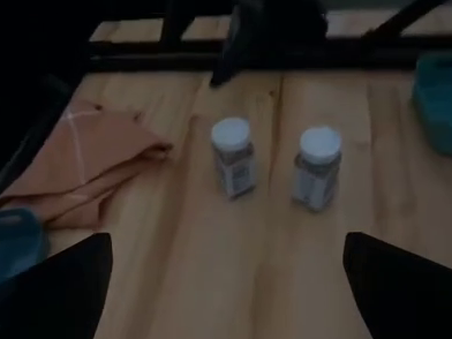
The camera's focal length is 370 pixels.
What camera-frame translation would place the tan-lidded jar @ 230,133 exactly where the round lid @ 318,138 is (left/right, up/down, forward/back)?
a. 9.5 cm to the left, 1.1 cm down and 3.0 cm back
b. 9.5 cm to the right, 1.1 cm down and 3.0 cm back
b.
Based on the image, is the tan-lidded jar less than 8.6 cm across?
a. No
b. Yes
b.
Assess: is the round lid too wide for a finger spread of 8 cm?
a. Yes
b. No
b.
